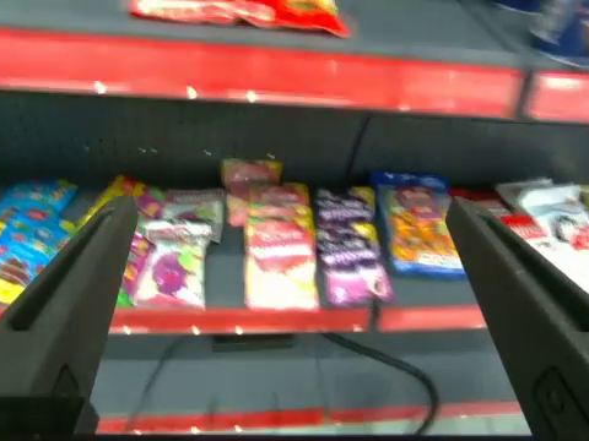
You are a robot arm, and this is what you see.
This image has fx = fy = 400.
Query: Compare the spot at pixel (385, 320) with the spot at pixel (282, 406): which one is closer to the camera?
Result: the spot at pixel (385, 320)
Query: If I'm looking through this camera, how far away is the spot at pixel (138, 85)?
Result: 12.2 inches
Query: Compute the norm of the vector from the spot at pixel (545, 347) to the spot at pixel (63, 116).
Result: 29.2 inches
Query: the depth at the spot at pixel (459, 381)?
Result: 40.9 inches
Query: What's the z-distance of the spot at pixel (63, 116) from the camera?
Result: 25.8 inches
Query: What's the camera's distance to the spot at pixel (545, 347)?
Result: 3.6 inches
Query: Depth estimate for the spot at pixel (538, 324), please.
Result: 3.7 inches
